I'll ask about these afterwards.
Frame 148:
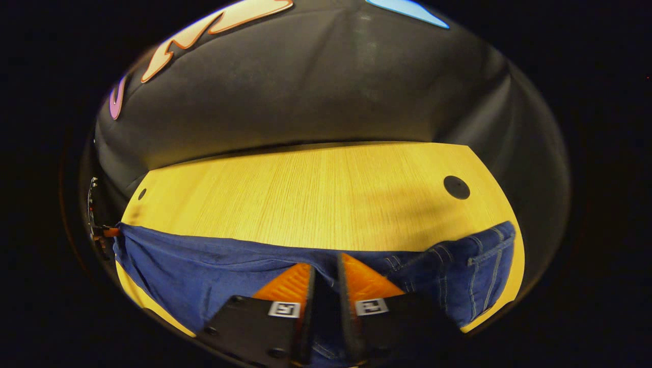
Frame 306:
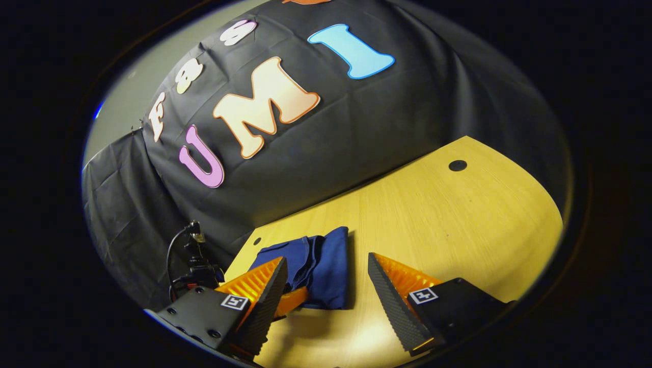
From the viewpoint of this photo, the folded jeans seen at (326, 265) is 33.4 cm away.
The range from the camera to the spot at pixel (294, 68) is 40.2 cm.
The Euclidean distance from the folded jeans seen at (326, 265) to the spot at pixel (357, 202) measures 27.1 cm.
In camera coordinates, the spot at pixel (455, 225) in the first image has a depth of 18.0 cm.
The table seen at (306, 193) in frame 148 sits 25.3 cm from the camera.
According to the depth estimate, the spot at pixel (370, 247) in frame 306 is 33.8 cm from the camera.
